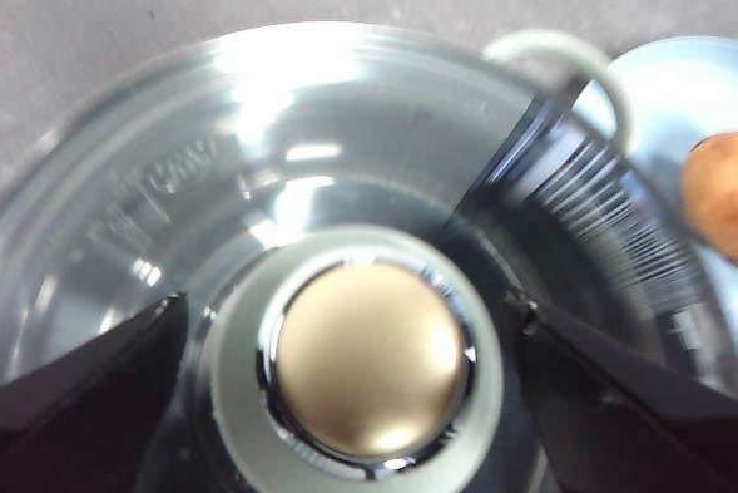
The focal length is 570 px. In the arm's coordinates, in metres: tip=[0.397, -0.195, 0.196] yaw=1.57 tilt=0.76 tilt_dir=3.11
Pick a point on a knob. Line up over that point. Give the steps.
Knob: pixel (369, 356)
Going straight down, the gripper lands at: (346, 307)
Error right in the image ~ 0.005 m
Error up in the image ~ -0.013 m
Image right, in the arm's axes = (cos(yaw), sin(yaw)) = (cos(1.57), sin(1.57)) = (0.001, 1.000)
Image up, in the arm's axes = (-sin(yaw), cos(yaw)) = (-1.000, 0.001)
Move = error right * image right + error up * image up = 0.005 * (0.001, 1.000) + (-0.013) * (-1.000, 0.001) = (0.013, 0.005) m
Goal = tip + move = (0.397, -0.195) + (0.013, 0.005) = (0.410, -0.190) m
Length of the move = sqrt(0.013**2 + 0.005**2) = 0.014 m
Lined up before moving (within 0.02 m)? 0.014 < 0.02, so yes
